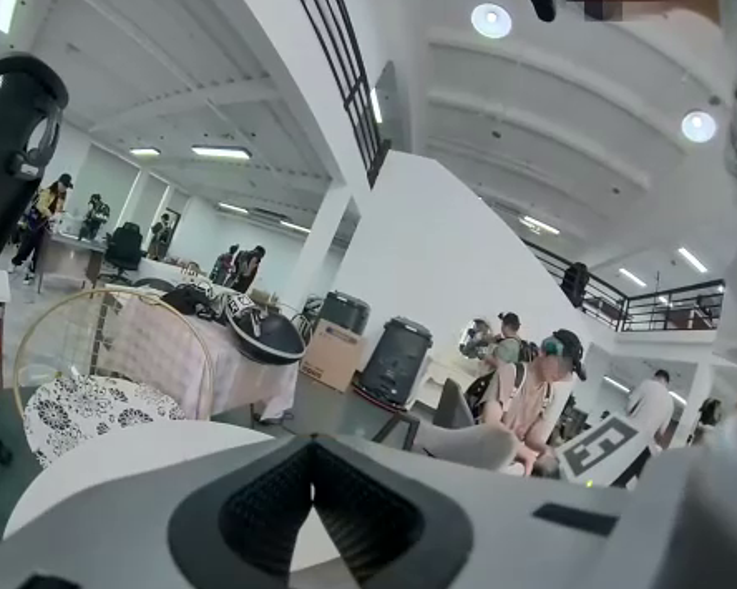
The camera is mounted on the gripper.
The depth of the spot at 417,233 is 3.82 meters.
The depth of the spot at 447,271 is 3.69 meters.
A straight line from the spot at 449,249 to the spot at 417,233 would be 0.52 meters long.
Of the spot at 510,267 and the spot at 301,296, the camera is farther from the spot at 510,267.
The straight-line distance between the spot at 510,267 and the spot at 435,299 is 1.22 meters.
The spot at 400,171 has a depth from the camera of 4.01 meters.
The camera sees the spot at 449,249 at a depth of 3.73 meters.
